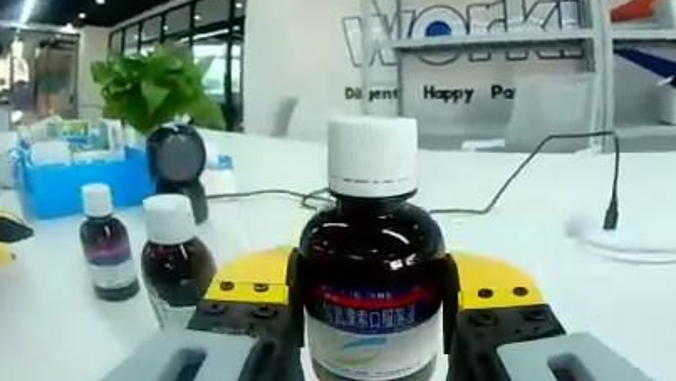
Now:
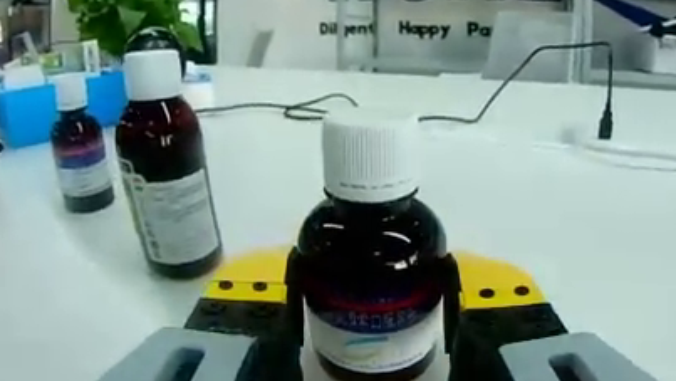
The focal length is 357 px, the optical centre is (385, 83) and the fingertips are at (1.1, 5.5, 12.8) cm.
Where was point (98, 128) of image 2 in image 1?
[123, 230]
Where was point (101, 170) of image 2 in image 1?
[127, 267]
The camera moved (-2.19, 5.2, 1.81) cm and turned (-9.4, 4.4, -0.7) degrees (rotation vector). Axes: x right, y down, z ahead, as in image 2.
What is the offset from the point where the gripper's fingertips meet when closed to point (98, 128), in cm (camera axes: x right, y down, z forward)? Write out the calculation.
Same point in image 1: (123, 230)
Lens distortion: too large to triangulate
Depth by eye ≈ 20.3 cm
Right of the camera ≈ -21.7 cm
Down from the camera ≈ 3.4 cm
Offset = (right, down, depth) − fingertips = (-21.7, 3.4, 20.3) − (1.1, 5.5, 12.8) = (-22.8, -2.1, 7.5) cm
If I closed now, would that point be between the fingertips? no
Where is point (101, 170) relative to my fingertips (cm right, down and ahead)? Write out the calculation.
Same point in image 1: (127, 267)
Lens distortion: too large to triangulate
Depth by eye ≈ 19.9 cm
Right of the camera ≈ -21.4 cm
Down from the camera ≈ 6.6 cm
Offset = (right, down, depth) − fingertips = (-21.4, 6.6, 19.9) − (1.1, 5.5, 12.8) = (-22.5, 1.1, 7.1) cm
If I closed now, would that point be between the fingertips? no
